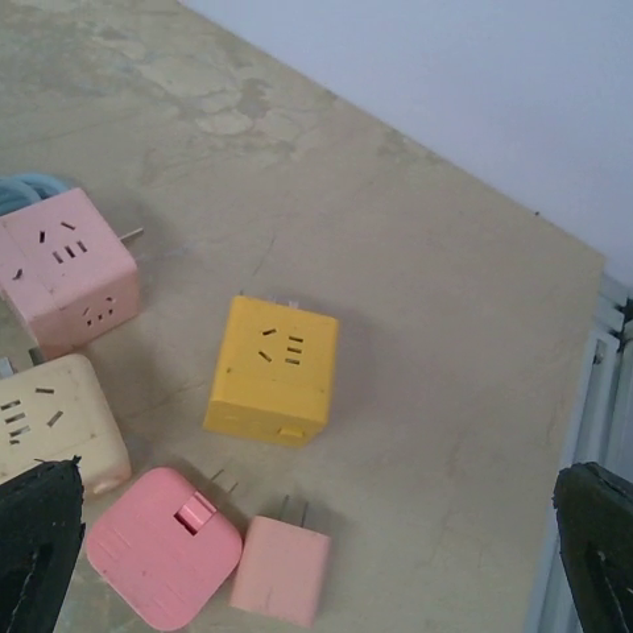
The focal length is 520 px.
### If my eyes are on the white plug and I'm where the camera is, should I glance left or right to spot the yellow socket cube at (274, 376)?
right

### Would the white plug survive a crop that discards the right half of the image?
yes

